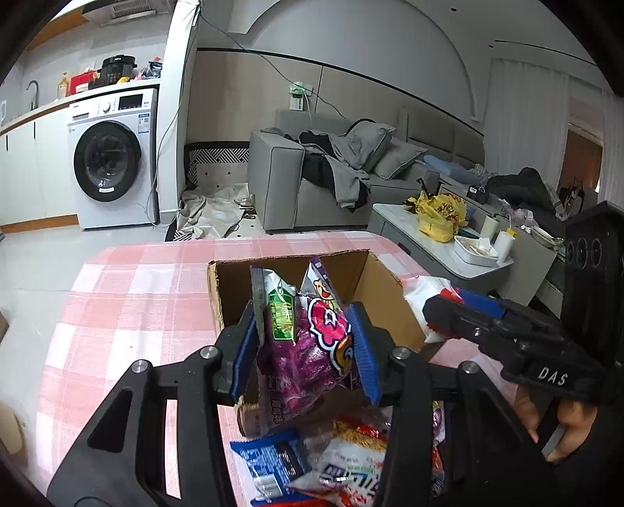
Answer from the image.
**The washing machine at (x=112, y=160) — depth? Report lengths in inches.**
50in

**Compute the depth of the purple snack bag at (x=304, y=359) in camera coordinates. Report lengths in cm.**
10cm

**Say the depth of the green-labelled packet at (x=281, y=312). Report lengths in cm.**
11cm

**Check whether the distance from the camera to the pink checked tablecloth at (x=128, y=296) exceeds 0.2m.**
yes

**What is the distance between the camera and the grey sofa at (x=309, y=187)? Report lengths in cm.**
166cm

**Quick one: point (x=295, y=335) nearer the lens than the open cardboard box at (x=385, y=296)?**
yes

